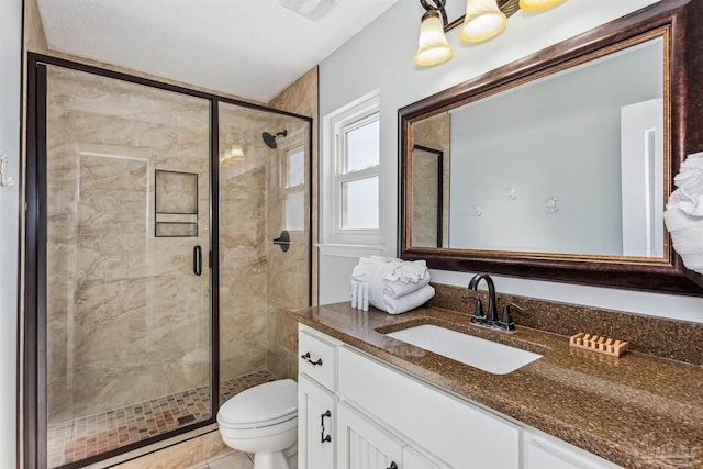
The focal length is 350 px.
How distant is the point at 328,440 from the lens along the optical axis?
1.20m

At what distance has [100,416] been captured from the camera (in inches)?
83.7

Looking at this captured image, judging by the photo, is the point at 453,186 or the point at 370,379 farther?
the point at 453,186

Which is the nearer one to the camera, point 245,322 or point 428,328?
point 428,328

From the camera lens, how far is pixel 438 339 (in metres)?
1.30

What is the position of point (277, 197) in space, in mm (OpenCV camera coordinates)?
(-556, -280, 2615)

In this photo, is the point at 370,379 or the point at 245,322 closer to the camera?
the point at 370,379

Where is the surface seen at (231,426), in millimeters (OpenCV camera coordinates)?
(-554, 885, 1604)

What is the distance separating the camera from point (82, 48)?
219 cm

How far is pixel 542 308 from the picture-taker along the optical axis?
1.14 meters

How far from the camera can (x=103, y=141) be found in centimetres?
224

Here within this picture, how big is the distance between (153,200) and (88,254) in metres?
0.50

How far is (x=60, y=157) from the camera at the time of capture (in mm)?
1943

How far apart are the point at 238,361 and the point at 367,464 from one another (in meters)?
1.66

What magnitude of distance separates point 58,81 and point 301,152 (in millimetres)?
1342

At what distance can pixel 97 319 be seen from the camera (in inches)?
89.2

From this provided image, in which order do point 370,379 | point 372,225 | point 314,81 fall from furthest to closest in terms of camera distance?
point 314,81
point 372,225
point 370,379

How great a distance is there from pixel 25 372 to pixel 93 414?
2.28 feet

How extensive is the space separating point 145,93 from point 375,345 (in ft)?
6.85

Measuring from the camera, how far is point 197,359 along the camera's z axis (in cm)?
235

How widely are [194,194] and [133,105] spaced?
65 cm

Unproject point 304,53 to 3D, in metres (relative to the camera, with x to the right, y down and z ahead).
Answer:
(-0.30, -1.15, 2.21)

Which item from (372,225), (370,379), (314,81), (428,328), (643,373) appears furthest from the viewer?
(314,81)
